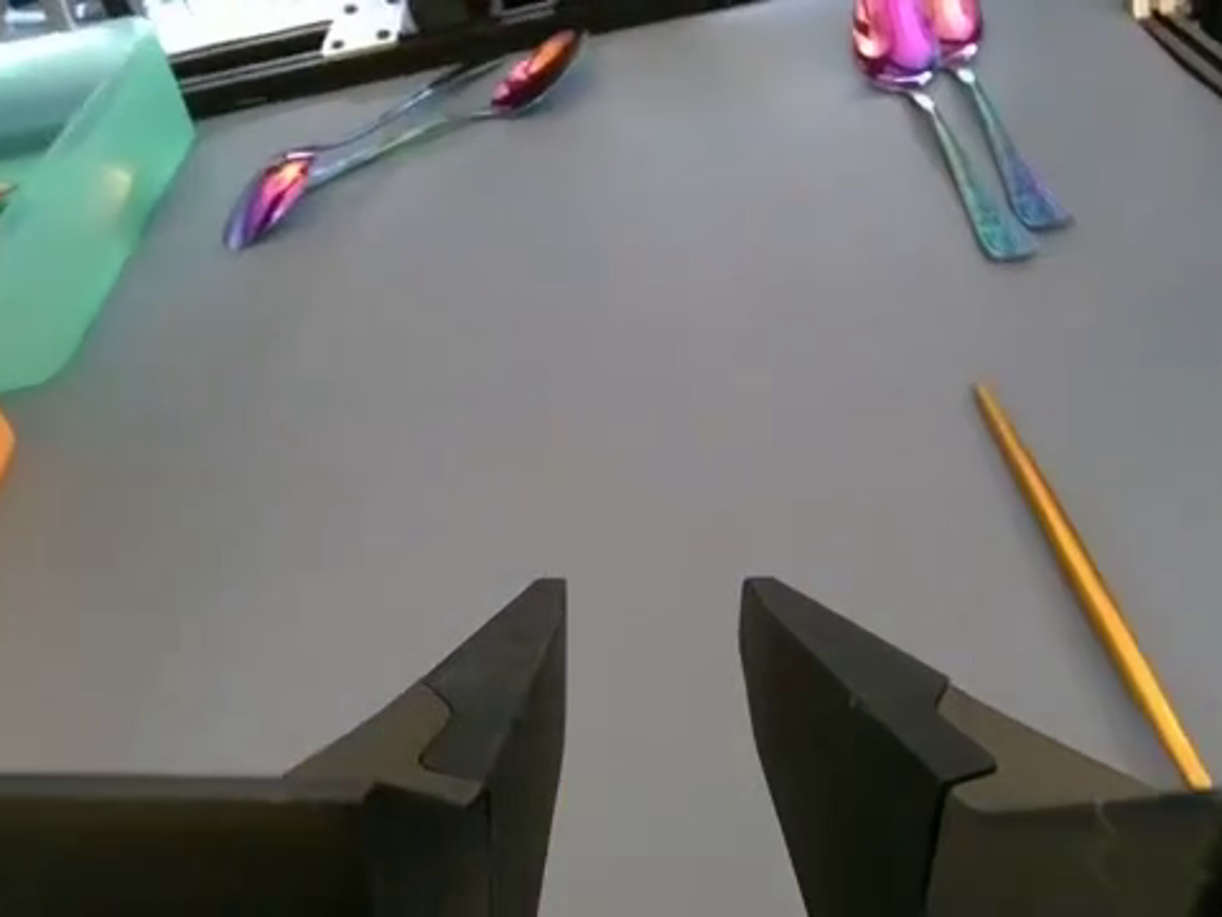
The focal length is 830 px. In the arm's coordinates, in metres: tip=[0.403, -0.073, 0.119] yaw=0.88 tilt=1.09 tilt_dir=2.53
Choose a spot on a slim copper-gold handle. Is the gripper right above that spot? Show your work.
Slim copper-gold handle: at (1073, 559)
Going straight down, the gripper lands at: (699, 880)
Gap right in the picture ~ 0.115 m
Gap up in the picture ~ 0.076 m
Picture right, in the arm's axes = (cos(yaw), sin(yaw)) = (cos(0.88), sin(0.88)) = (0.637, 0.771)
Picture up, in the arm's axes = (-sin(yaw), cos(yaw)) = (-0.771, 0.637)
Move = gap right * picture right + gap up * picture up = 0.115 * (0.637, 0.771) + 0.076 * (-0.771, 0.637) = (0.015, 0.137) m
New position = tip + move = (0.403, -0.073) + (0.015, 0.137) = (0.418, 0.064) m
Distance to move = sqrt(0.015**2 + 0.137**2) = 0.138 m
Lined up (within 0.02 m)? 0.138 >= 0.02, so no
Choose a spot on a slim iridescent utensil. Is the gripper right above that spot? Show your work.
Slim iridescent utensil: at (299, 169)
Going straight down, the gripper lands at: (699, 880)
Gap right in the picture ~ -0.172 m
Gap up in the picture ~ 0.347 m
Picture right, in the arm's axes = (cos(yaw), sin(yaw)) = (cos(0.88), sin(0.88)) = (0.637, 0.771)
Picture up, in the arm's axes = (-sin(yaw), cos(yaw)) = (-0.771, 0.637)
Move = gap right * picture right + gap up * picture up = -0.172 * (0.637, 0.771) + 0.347 * (-0.771, 0.637) = (-0.377, 0.088) m
New position = tip + move = (0.403, -0.073) + (-0.377, 0.088) = (0.026, 0.015) m
Distance to move = sqrt((-0.377)**2 + 0.088**2) = 0.387 m
Lined up (within 0.02 m)? 0.387 >= 0.02, so no
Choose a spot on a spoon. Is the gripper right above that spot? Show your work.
Spoon: at (892, 39)
Going straight down, the gripper lands at: (699, 880)
Gap right in the picture ~ 0.135 m
Gap up in the picture ~ 0.367 m
Picture right, in the arm's axes = (cos(yaw), sin(yaw)) = (cos(0.88), sin(0.88)) = (0.637, 0.771)
Picture up, in the arm's axes = (-sin(yaw), cos(yaw)) = (-0.771, 0.637)
Move = gap right * picture right + gap up * picture up = 0.135 * (0.637, 0.771) + 0.367 * (-0.771, 0.637) = (-0.197, 0.338) m
New position = tip + move = (0.403, -0.073) + (-0.197, 0.338) = (0.206, 0.265) m
Distance to move = sqrt((-0.197)**2 + 0.338**2) = 0.391 m
Lined up (within 0.02 m)? 0.391 >= 0.02, so no
